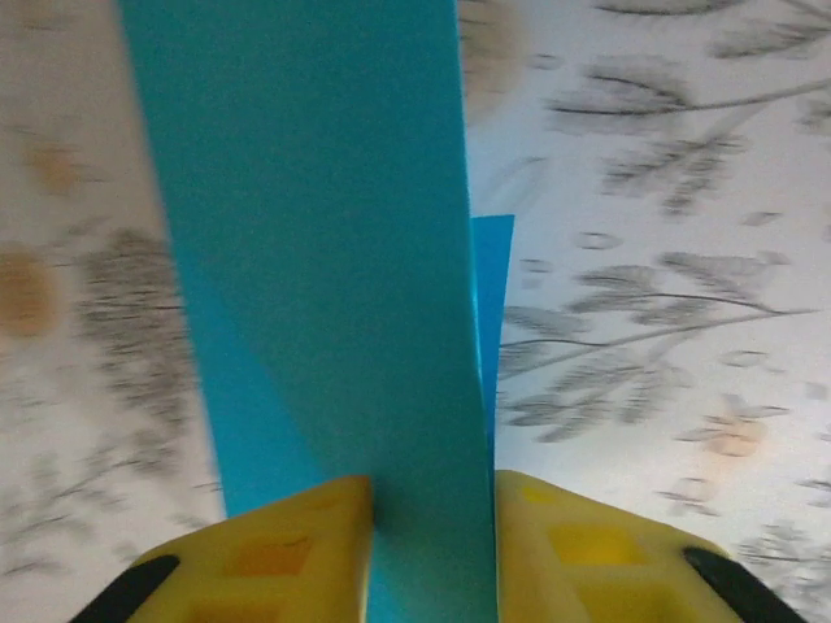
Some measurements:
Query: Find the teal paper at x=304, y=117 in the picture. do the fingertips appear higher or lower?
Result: lower
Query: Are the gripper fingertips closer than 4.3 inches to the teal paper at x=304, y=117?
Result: yes
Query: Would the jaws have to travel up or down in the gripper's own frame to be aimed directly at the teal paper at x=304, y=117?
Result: up
